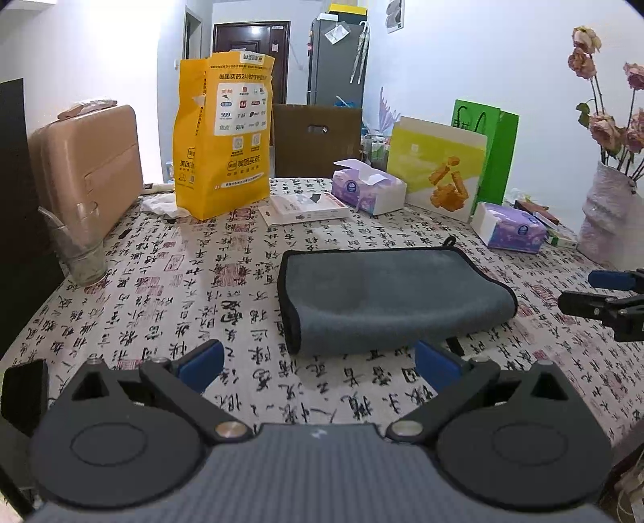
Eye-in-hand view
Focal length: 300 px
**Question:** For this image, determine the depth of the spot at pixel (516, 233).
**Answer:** About 0.493 metres

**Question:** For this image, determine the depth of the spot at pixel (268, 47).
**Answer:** About 3.751 metres

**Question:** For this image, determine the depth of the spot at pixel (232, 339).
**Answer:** About 0.306 metres

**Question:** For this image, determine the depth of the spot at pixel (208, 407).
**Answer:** About 0.066 metres

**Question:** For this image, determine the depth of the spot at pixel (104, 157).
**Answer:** About 0.419 metres

